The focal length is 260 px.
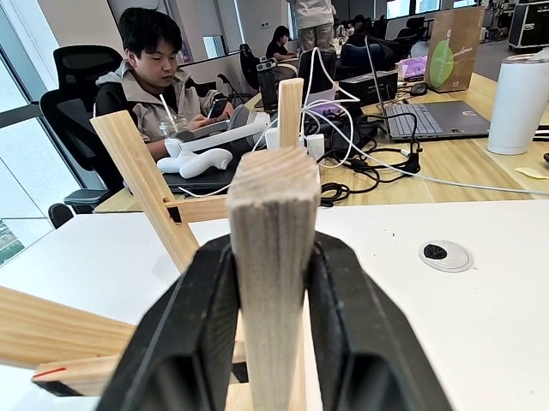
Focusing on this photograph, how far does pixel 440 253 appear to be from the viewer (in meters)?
0.333

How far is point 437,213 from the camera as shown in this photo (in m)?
0.400

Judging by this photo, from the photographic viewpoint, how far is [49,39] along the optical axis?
1.199 m

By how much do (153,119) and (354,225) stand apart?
100.0 centimetres

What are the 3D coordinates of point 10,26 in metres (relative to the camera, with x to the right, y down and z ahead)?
(-1.272, -0.944, 1.200)

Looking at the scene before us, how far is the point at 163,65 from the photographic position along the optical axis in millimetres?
1009

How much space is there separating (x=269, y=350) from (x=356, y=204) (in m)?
0.414

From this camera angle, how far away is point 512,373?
0.213 metres

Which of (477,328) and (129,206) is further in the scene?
(129,206)

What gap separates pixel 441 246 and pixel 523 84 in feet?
1.207

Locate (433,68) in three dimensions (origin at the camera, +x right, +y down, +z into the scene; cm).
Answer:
(63.5, -60.7, 103.8)

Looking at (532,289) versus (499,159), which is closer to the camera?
(532,289)

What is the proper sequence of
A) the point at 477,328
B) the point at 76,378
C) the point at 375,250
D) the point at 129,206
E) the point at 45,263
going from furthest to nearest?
1. the point at 129,206
2. the point at 45,263
3. the point at 375,250
4. the point at 477,328
5. the point at 76,378

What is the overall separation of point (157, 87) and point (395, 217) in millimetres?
1099

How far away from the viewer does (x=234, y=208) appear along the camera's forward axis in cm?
6.8

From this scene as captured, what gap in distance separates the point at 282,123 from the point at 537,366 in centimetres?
29.7

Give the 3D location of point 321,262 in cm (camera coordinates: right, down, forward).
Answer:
(1.3, 1.2, 7.3)

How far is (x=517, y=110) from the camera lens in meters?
0.479

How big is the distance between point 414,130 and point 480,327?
0.521m

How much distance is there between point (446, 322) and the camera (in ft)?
0.853

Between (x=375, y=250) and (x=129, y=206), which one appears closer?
(x=375, y=250)

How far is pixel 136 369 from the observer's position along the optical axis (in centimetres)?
5.1

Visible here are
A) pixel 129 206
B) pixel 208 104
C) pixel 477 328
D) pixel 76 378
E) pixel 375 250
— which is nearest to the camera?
pixel 76 378
